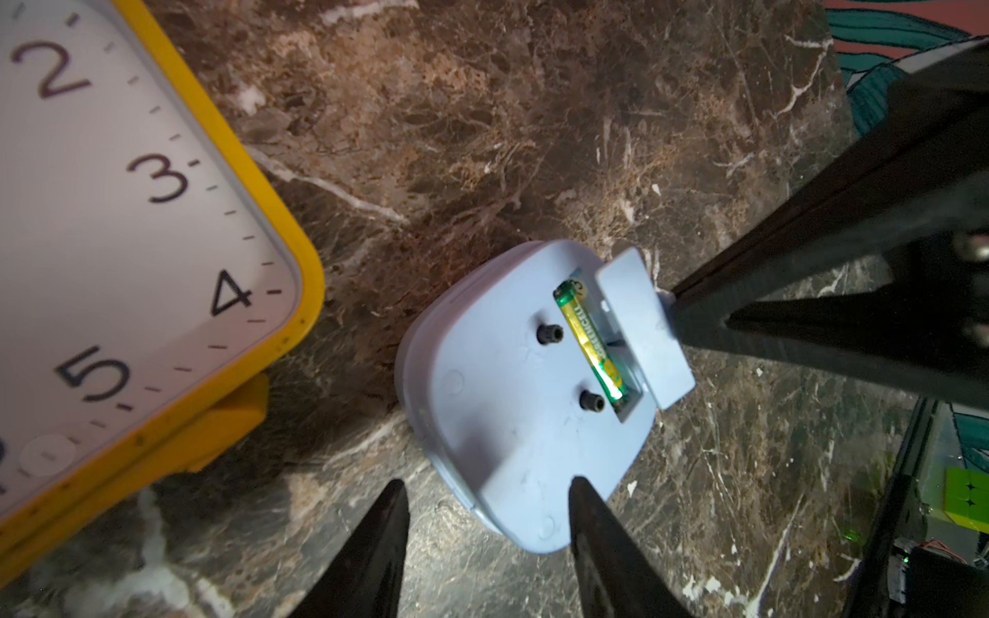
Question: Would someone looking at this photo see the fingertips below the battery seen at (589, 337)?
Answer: Yes.

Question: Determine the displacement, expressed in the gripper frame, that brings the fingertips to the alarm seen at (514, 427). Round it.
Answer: Right: 0.01m, up: 0.00m, forward: 0.02m.

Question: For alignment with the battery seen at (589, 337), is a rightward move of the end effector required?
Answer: Yes.

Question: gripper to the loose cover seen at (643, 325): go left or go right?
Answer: Right.

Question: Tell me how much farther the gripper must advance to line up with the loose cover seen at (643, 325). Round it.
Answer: Around 0.04m.

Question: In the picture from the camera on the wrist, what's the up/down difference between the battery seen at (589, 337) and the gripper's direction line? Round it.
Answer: Up: 0.02m.

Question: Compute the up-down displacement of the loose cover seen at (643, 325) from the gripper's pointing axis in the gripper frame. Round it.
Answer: Up: 0.03m.

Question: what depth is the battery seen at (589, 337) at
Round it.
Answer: Around 0.13m.

